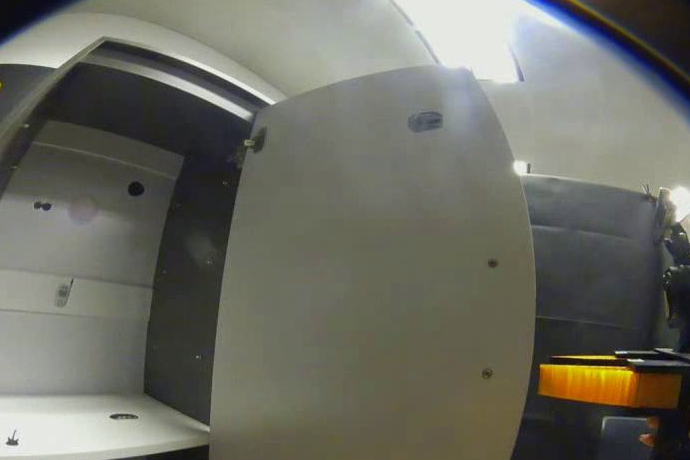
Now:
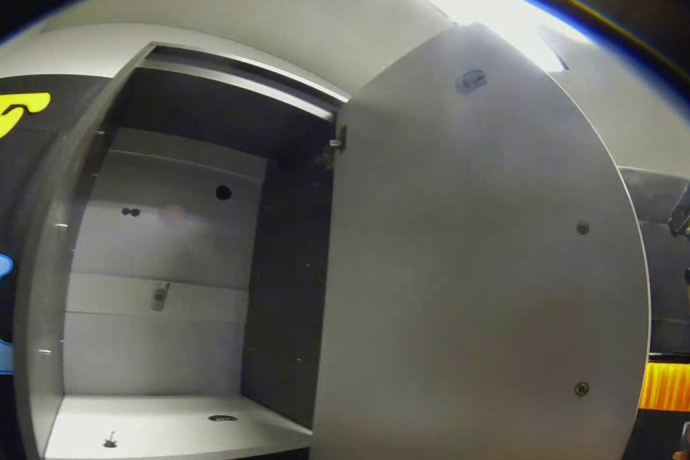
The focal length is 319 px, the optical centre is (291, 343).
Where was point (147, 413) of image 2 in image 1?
[50, 412]
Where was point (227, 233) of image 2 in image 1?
[135, 230]
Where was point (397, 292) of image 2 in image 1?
[291, 289]
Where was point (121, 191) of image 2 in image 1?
[35, 184]
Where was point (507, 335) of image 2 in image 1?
[398, 331]
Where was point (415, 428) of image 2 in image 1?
[309, 424]
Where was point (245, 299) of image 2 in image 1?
[148, 297]
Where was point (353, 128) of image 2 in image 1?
[272, 133]
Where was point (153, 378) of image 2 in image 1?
[55, 376]
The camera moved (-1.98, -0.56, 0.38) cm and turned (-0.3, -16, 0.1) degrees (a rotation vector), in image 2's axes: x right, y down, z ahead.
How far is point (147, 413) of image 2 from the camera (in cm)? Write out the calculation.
Match in image 1: (50, 412)
Lens distortion: too large to triangulate
Estimated depth ≈ 44.5 cm
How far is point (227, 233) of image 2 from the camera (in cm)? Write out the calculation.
Match in image 1: (135, 230)
Lens distortion: too large to triangulate
Estimated depth ≈ 61.1 cm
